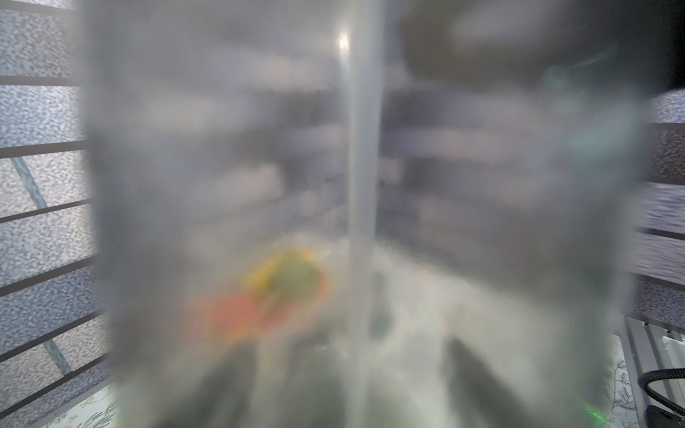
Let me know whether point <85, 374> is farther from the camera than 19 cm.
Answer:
yes
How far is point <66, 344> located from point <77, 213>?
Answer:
21.6 cm
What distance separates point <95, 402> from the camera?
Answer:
40.5 cm
